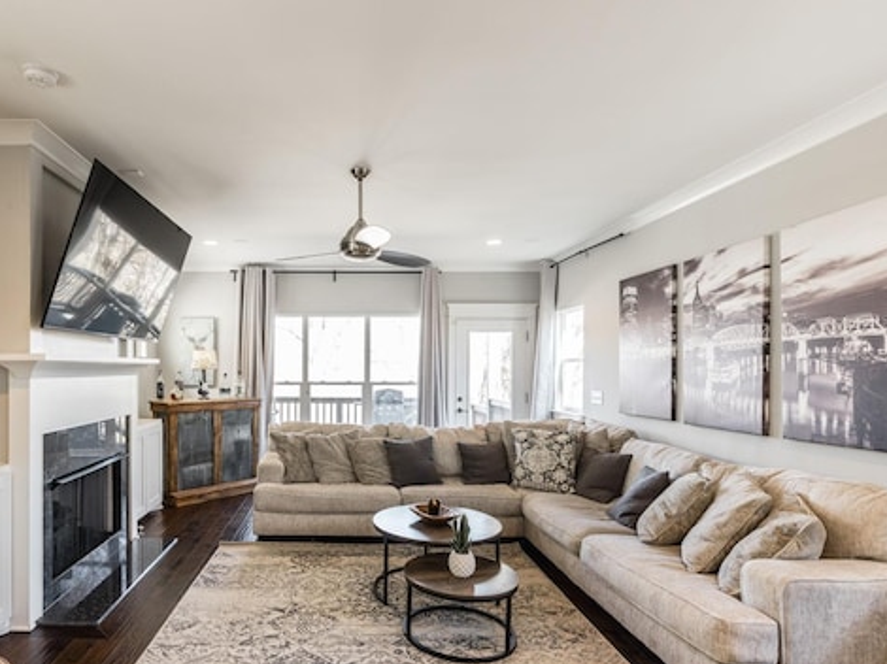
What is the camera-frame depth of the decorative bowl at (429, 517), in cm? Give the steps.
Edge pixels: (411, 508), (457, 513)
Real size across the line of sight ≈ 28.6 cm
Size in the image = √((457 − 411)² + (513 − 508)²) = 46 px
Focal length ≈ 540 px
Depth = focal length × real size ÷ size in the image = 540 × 28.6 ÷ 46 = 335.7 cm
